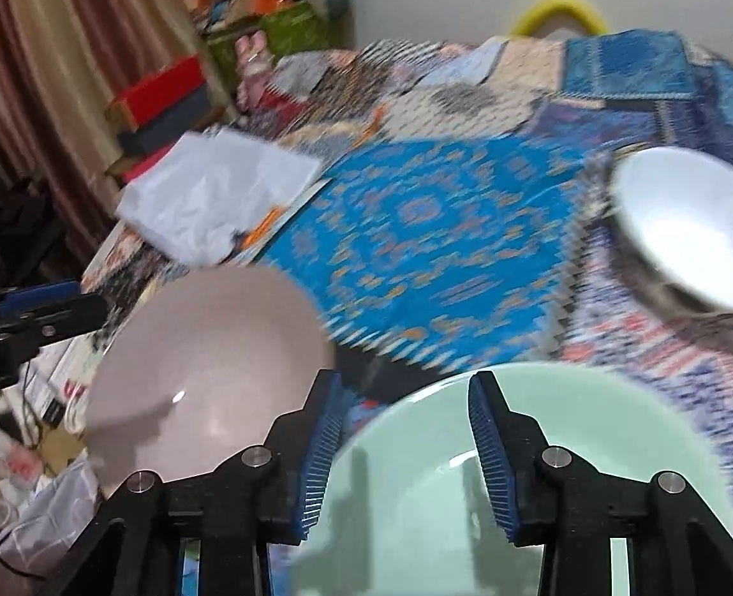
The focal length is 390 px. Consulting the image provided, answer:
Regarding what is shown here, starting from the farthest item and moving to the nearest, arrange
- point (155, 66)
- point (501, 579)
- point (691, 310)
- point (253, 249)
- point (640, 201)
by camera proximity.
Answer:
point (155, 66) → point (253, 249) → point (640, 201) → point (691, 310) → point (501, 579)

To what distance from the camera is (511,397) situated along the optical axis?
0.17 metres

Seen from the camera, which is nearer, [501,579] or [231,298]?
[501,579]

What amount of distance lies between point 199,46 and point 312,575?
73.25 inches

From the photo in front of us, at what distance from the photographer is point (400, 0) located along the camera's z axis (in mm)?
1317

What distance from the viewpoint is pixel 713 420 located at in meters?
0.14

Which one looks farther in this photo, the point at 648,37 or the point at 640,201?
the point at 648,37

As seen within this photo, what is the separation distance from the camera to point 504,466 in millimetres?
77

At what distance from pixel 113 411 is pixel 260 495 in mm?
190

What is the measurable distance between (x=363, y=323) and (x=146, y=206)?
0.65m

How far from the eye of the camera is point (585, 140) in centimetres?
36.5

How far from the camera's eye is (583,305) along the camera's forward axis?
0.20m

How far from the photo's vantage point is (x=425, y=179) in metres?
0.33

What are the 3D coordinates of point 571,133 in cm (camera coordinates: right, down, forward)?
(26.6, -21.8, 43.7)

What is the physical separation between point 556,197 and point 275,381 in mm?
237

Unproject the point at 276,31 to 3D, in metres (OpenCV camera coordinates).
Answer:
(-0.374, -1.022, 1.251)

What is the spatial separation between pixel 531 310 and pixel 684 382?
0.10 meters

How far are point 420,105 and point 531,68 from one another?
0.28 metres

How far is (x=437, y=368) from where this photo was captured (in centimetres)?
21.2

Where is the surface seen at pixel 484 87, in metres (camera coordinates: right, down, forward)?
(0.190, -0.352, 0.569)

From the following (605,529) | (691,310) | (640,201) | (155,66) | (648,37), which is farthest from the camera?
(155,66)

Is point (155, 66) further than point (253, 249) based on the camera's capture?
Yes

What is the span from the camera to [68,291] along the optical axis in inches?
7.46
